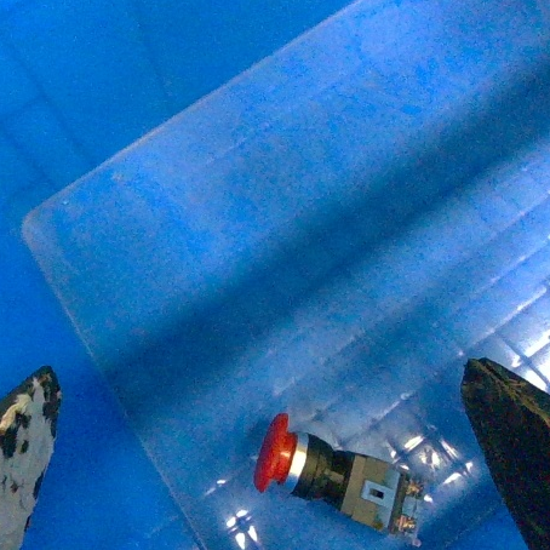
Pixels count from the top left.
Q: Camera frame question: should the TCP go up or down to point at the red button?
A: down
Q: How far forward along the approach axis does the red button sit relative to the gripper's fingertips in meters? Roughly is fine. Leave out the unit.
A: 0.08
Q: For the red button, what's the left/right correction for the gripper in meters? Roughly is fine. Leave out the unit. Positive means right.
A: +0.02
